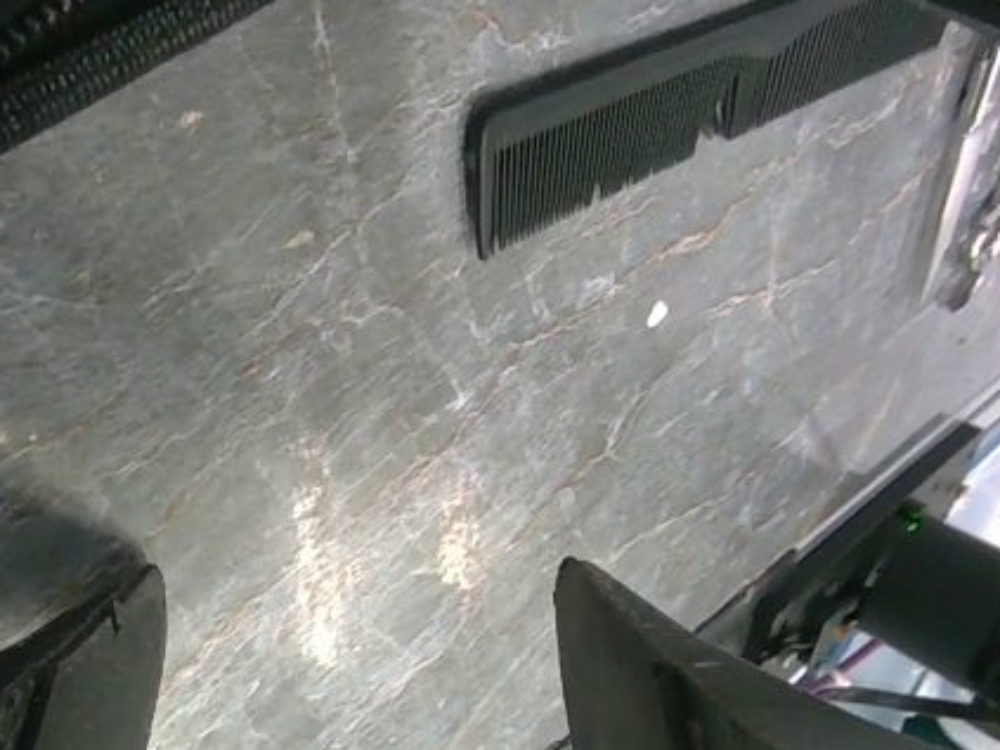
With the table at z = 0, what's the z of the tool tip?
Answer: 2.4 centimetres.
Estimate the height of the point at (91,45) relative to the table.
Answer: 1.6 centimetres.
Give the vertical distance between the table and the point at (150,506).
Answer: 0.0 centimetres.
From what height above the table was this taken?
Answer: 11.1 centimetres.
